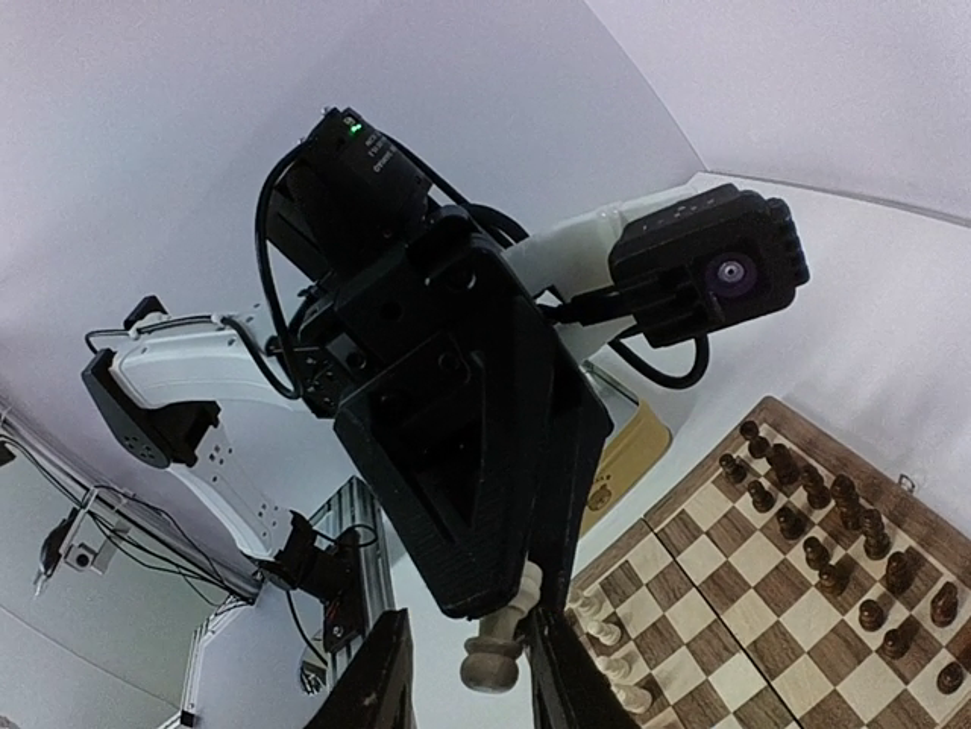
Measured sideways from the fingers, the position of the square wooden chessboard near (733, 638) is 166 millimeters right.
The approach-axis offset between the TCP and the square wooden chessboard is 105 millimeters.
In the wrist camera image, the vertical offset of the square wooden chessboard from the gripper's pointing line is 188 millimeters down.
